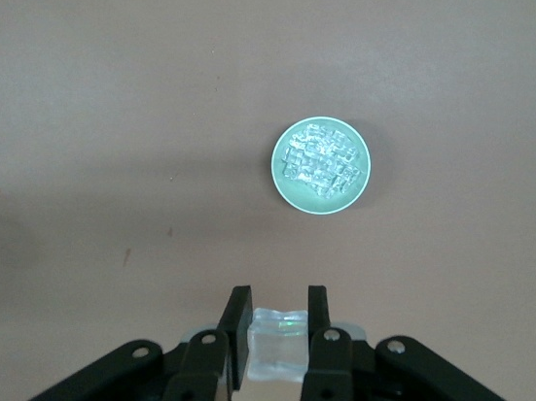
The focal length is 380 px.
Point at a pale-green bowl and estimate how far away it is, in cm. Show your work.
Location: (282, 183)
Opposite edges: (270, 165), (371, 165)
Size in the image = 371 − 270 = 101 px
Real size ≈ 14.0 cm
Depth = focal length × real size ÷ size in the image = 380 × 14.0 ÷ 101 = 52.7 cm
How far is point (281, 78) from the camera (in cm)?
54.6
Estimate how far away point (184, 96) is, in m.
0.555
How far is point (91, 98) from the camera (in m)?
0.560
